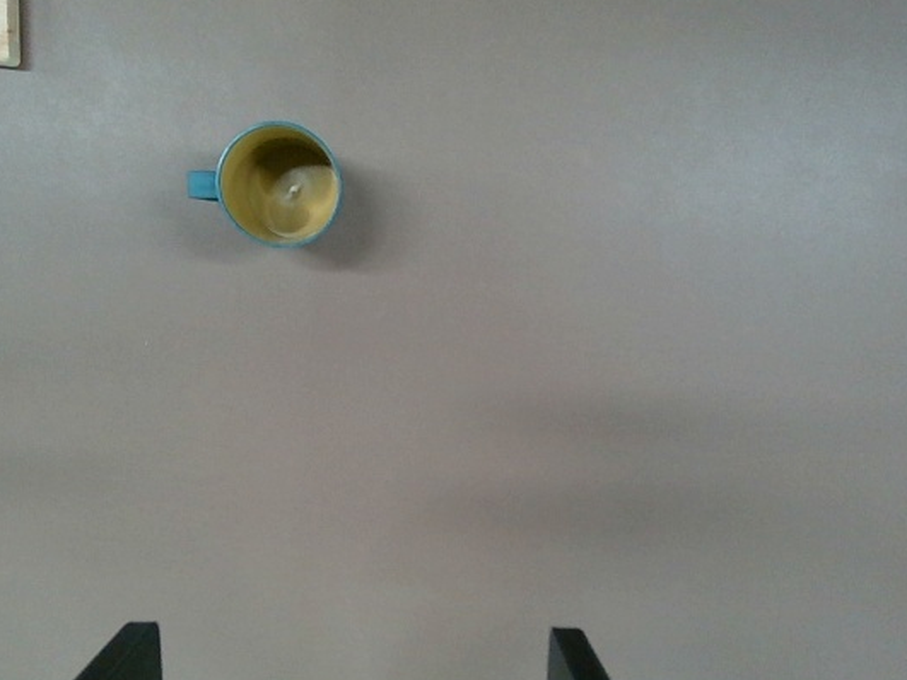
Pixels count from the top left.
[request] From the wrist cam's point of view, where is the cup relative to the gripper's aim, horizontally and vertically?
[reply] 8.9 centimeters left / 19.1 centimeters up
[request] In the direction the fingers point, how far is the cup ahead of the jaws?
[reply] about 39.3 centimeters
